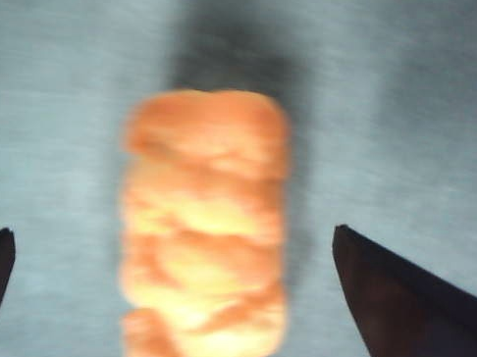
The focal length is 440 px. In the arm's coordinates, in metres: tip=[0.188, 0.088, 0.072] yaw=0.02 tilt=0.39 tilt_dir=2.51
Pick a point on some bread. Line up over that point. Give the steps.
Bread: at (205, 235)
Where the gripper would land: (187, 228)
Gap right in the image ~ 0.005 m
Gap up in the image ~ -0.002 m
Image right, in the arm's axes = (cos(yaw), sin(yaw)) = (cos(0.02), sin(0.02)) = (1.000, 0.020)
Image up, in the arm's axes = (-sin(yaw), cos(yaw)) = (-0.020, 1.000)
Move = gap right * image right + gap up * image up = 0.005 * (1.000, 0.020) + (-0.002) * (-0.020, 1.000) = (0.005, -0.002) m
Goal = tip + move = (0.188, 0.088) + (0.005, -0.002) = (0.193, 0.086) m
Distance to move = sqrt(0.005**2 + (-0.002)**2) = 0.005 m
Lined up to begin with (within 0.02 m)? 0.005 < 0.02, so yes
